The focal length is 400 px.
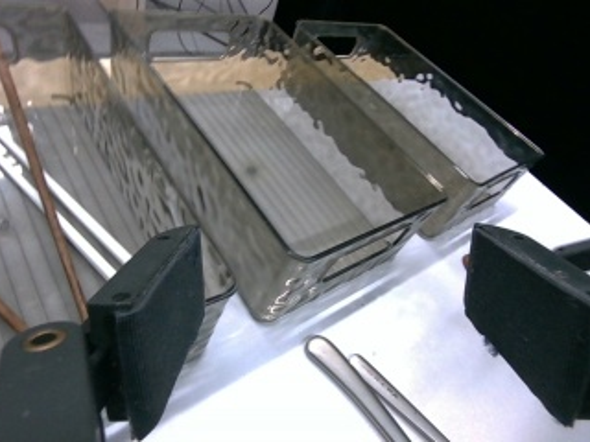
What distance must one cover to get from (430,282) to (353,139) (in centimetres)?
14.2

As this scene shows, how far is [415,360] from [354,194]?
153mm

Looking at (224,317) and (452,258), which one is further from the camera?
(452,258)

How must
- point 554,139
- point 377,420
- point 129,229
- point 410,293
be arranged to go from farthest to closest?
point 554,139 → point 410,293 → point 129,229 → point 377,420

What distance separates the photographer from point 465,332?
12.53 inches

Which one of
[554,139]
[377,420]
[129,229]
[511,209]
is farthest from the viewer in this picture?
[554,139]

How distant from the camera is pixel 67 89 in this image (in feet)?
1.088

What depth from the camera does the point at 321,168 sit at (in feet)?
1.285

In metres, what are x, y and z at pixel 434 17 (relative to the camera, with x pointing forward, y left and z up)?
(1.167, -0.412, 0.602)

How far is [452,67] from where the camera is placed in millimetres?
1173

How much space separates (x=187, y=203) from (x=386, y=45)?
41.2cm

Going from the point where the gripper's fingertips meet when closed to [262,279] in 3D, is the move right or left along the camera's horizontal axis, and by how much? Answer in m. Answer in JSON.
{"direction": "left", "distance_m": 0.031}

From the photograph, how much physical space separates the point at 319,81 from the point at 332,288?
0.631ft

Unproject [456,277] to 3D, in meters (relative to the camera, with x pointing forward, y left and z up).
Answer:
(0.358, -0.146, -0.051)

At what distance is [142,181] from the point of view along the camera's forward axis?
9.87 inches

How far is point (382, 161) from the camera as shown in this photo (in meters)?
0.333

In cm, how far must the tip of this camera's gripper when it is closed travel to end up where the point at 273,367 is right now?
15.9

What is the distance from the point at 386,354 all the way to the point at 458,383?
58mm

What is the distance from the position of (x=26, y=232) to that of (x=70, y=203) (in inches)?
1.21

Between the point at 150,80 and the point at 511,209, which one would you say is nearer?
the point at 150,80

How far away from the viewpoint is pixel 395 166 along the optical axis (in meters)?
0.324

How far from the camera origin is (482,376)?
29.5 cm

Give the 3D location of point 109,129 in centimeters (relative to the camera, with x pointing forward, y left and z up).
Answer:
(27.9, 12.8, 6.3)

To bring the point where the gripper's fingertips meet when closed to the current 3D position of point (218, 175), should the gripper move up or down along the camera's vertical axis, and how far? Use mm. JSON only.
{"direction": "up", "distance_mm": 35}

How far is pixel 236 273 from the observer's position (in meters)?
0.263

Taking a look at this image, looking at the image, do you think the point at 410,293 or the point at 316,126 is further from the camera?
the point at 316,126

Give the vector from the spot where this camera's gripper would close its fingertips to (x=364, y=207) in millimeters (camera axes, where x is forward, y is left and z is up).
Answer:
(250, -51, 20)
